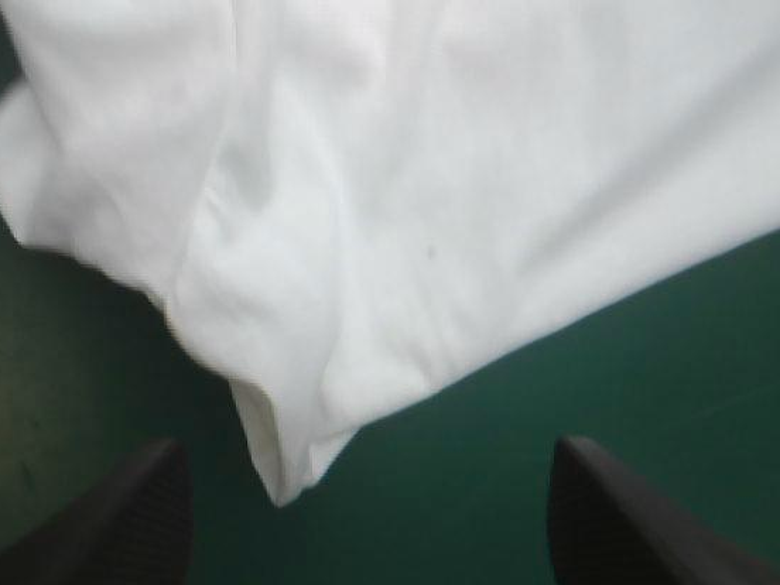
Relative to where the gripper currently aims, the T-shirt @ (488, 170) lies 3.3 cm right and 3.7 cm up.
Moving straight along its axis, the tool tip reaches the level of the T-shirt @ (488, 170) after 10.1 cm.
